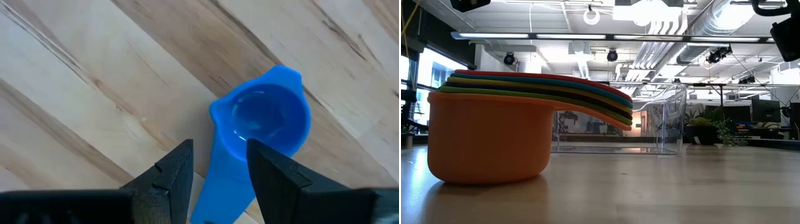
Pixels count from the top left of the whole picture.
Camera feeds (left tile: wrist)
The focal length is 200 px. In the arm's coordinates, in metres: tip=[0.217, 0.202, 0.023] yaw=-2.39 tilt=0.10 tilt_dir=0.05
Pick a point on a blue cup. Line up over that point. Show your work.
Blue cup: at (265, 121)
Going straight down, the gripper lands at: (222, 139)
Error right in the image ≈ 0.027 m
Error up in the image ≈ 0.006 m
Image right, in the arm's axes = (cos(yaw), sin(yaw)) = (cos(-2.39), sin(-2.39)) = (-0.731, -0.683)
Image up, in the arm's axes = (-sin(yaw), cos(yaw)) = (0.683, -0.731)
Move = error right · image right + error up · image up = 0.027 · (-0.731, -0.683) + 0.006 · (0.683, -0.731) = (-0.016, -0.023) m
Target = tip + move = (0.217, 0.202) + (-0.016, -0.023) = (0.201, 0.179) m
Distance to move = √((-0.016)² + (-0.023)²) = 0.028 m
Lined up to begin with (within 0.02 m)? 0.028 ≥ 0.02, so no
